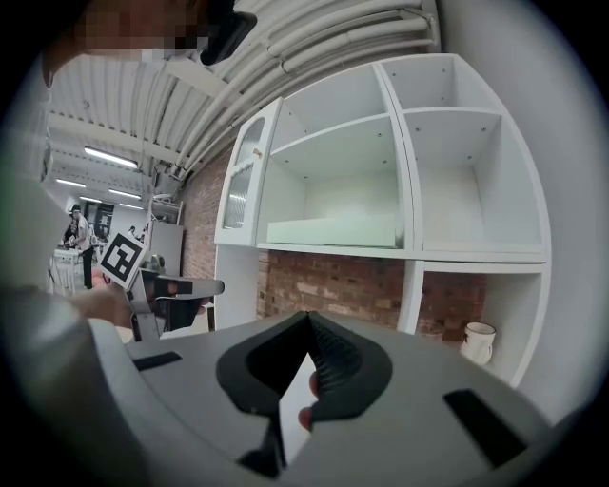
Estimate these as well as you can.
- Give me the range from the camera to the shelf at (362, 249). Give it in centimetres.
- 25.9 centimetres
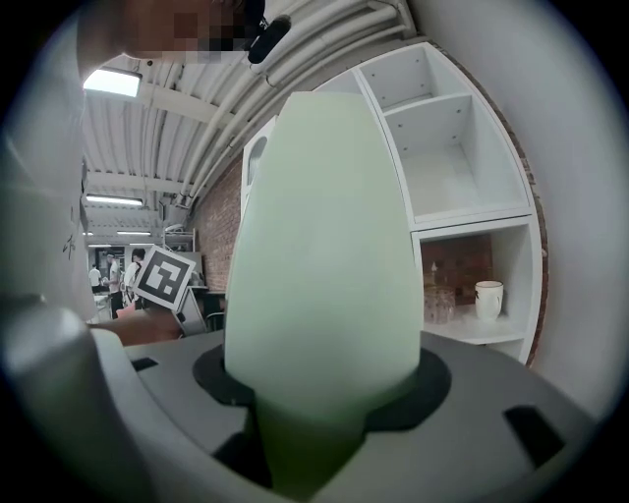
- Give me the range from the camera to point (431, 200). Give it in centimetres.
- 44.4 centimetres
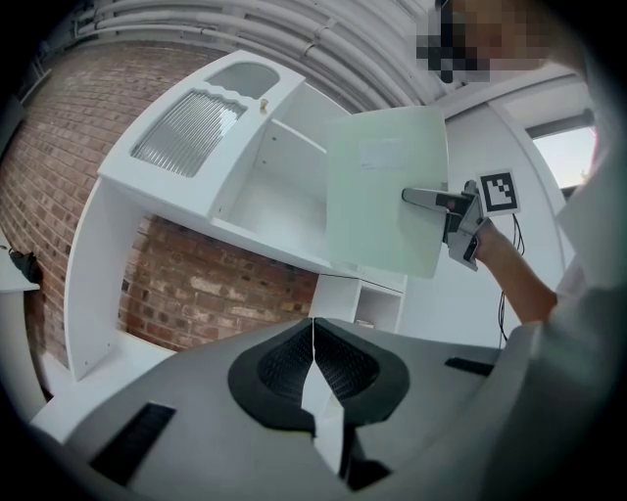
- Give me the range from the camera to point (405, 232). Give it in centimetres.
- 24.9 centimetres
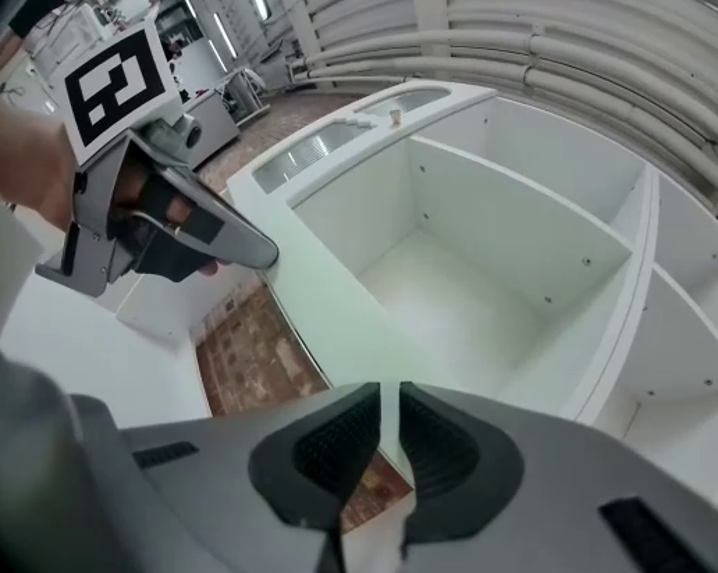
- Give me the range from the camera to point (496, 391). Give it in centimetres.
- 30.2 centimetres
